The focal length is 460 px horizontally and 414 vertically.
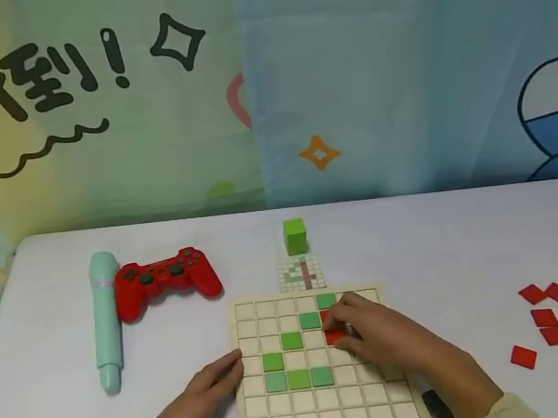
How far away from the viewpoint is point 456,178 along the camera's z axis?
2.697ft

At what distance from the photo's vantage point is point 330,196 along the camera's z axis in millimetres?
819

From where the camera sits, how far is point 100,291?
2.085 feet

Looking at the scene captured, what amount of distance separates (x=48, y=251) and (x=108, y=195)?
0.461 feet

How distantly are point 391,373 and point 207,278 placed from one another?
0.916 ft

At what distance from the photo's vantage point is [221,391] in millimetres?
524

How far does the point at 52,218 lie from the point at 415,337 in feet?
1.993

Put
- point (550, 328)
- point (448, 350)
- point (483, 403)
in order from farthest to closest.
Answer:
point (550, 328) → point (448, 350) → point (483, 403)

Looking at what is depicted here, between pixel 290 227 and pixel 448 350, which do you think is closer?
pixel 448 350

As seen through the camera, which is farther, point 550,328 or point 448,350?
point 550,328

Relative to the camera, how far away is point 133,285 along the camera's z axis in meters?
0.628

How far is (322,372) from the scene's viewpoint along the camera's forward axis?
1.864 ft

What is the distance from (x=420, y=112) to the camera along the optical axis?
70.8 centimetres

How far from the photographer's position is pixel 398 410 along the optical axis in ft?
1.760

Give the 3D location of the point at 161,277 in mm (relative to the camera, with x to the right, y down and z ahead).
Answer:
(-168, 109, 637)

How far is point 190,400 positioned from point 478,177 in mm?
630

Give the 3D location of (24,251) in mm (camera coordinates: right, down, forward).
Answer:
(-418, 77, 717)

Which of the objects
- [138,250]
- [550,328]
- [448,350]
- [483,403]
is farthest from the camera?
[138,250]

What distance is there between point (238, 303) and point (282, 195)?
9.61 inches

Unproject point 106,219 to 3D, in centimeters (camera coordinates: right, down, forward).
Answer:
(-30.8, 2.0, 79.6)

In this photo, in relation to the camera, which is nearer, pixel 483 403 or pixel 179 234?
pixel 483 403

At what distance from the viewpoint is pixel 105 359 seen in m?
0.569

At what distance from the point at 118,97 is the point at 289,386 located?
1.579ft
